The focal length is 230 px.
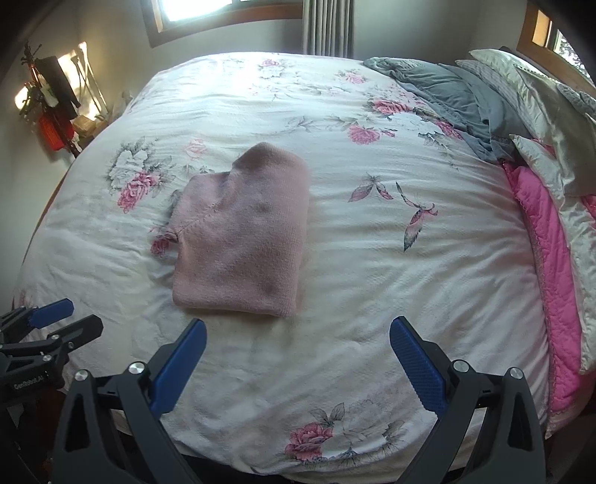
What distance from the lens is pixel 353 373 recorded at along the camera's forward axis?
29.3 cm

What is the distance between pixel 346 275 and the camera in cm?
35.2

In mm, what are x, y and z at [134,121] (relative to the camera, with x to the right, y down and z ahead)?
(-555, -446, 527)

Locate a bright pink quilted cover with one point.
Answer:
(547, 238)

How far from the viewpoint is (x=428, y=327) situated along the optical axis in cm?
31.5

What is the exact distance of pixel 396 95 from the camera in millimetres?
628

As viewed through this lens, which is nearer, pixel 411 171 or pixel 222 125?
pixel 411 171

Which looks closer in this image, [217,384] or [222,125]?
[217,384]

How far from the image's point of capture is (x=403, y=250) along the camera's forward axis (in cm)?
36.6

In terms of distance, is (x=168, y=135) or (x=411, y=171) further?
(x=168, y=135)

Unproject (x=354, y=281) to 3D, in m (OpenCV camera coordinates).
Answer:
(0.086, 0.044, 0.348)

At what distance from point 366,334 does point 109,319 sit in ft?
1.451

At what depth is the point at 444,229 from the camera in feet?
1.228

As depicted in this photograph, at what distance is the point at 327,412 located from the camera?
10.69 inches

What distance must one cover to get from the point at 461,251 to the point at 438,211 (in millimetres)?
90

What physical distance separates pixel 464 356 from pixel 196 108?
915 millimetres

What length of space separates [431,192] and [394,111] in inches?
13.00

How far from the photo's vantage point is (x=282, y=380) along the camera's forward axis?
290 mm
